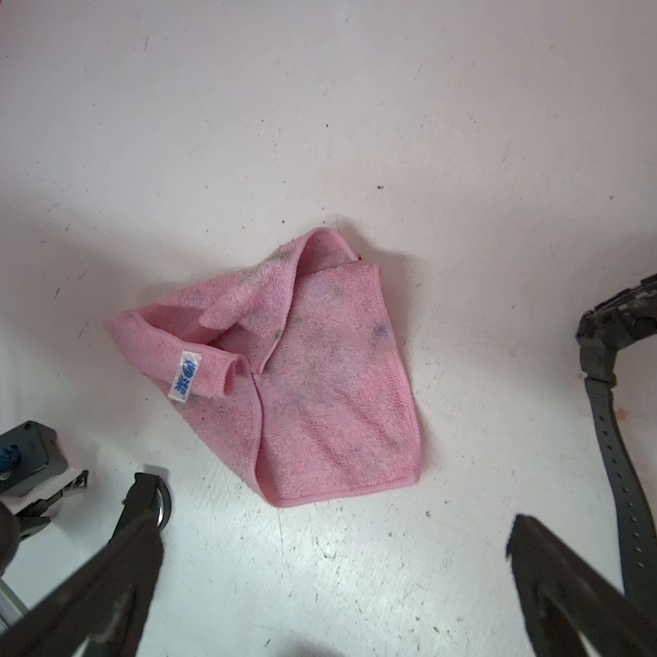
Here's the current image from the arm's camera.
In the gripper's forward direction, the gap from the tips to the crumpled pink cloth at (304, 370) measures 16 centimeters.
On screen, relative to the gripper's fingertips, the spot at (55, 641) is lower.
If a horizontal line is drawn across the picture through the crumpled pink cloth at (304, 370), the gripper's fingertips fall below it.
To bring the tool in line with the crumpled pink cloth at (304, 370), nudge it left.
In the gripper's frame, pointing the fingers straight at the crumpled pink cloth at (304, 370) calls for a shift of 3 centimeters to the left and 5 centimeters down.
